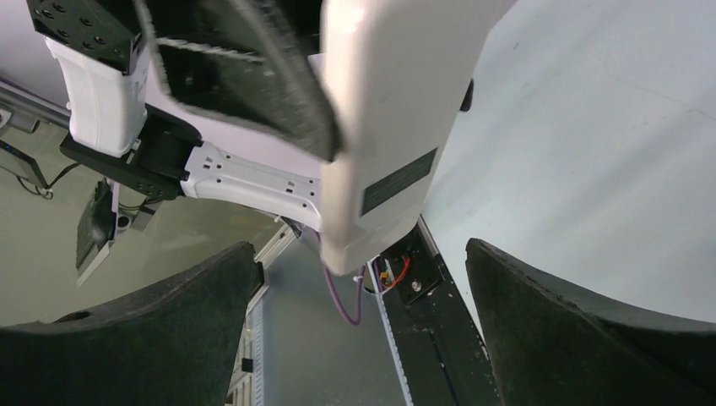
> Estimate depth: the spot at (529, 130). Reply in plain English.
The camera is separated from the spot at (529, 130) by 48.9 centimetres.
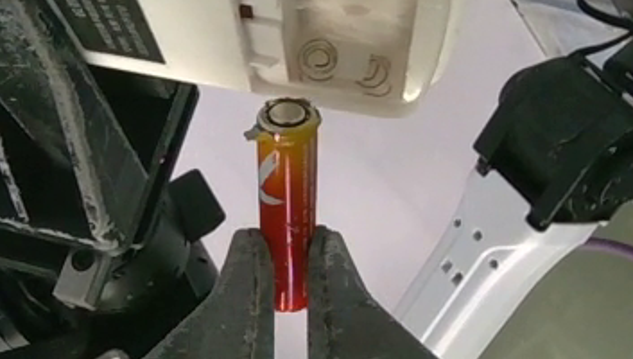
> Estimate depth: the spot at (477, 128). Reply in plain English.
The camera is separated from the spot at (477, 128) by 78.1 centimetres.
